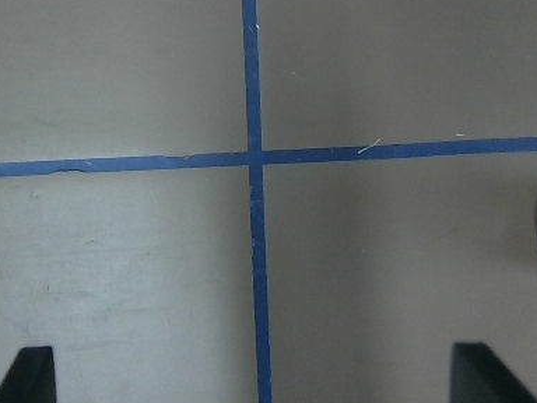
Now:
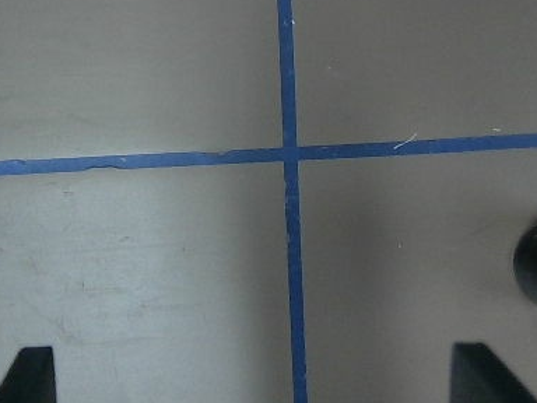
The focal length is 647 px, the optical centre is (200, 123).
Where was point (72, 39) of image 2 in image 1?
[37, 43]
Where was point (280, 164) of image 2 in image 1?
[245, 168]
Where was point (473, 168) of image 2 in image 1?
[437, 173]
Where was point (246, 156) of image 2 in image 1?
[212, 159]
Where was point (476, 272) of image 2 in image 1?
[440, 276]
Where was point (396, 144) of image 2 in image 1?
[360, 149]
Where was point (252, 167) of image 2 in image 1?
[217, 171]
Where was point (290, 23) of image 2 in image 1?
[255, 27]
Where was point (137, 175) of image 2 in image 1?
[103, 179]
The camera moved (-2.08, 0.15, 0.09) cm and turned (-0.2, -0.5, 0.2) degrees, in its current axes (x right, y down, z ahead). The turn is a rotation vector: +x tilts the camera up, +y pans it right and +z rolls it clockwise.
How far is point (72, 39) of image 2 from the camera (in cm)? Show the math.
In image 1: (37, 43)
Lens distortion: small
Without the rotation = (37, 43) rotated by (0.2, 0.5, -0.2) degrees = (43, 41)
Shift in x = 43 - 72 = -29 px
Pixels from centre = 43 - 200 = -157 px
Depth = (focal length * move right - pixels from centre * move ahead) / shift = (647 * (-2.08) - (-157) * 0.09) / (-29) = (-1345.76 - (-14.13)) / (-29) = -1331.63 / (-29) = 45.9 cm
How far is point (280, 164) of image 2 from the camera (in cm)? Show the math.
In image 1: (245, 168)
Lens distortion: small
Without the rotation = (245, 168) rotated by (0.2, 0.5, -0.2) degrees = (251, 166)
Shift in x = 251 - 280 = -29 px
Pixels from centre = 251 - 200 = 51 px
Depth = (focal length * move right - pixels from centre * move ahead) / shift = (647 * (-2.08) - 51 * 0.09) / (-29) = (-1345.76 - 4.59) / (-29) = -1350.35 / (-29) = 46.6 cm
